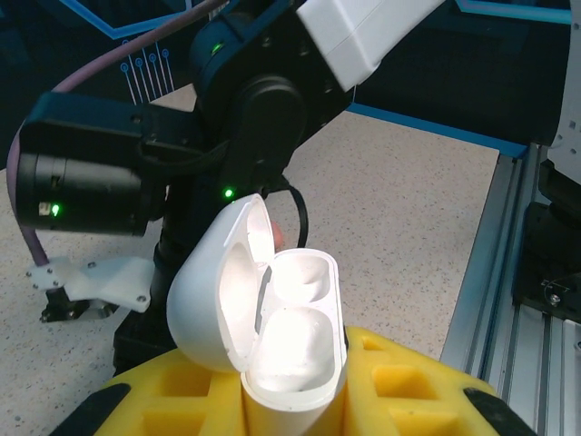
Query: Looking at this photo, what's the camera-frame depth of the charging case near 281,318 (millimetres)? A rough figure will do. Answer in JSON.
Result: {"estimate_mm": 82}
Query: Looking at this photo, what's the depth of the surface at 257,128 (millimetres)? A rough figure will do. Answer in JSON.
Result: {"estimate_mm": 158}
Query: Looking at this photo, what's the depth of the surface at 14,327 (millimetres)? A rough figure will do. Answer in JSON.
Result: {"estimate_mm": 362}
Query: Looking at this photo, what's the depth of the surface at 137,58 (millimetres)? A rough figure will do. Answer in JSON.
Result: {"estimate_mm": 727}
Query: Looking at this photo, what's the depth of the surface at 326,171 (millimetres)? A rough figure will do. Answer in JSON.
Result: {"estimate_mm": 585}
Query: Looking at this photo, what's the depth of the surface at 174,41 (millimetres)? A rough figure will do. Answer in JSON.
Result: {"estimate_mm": 790}
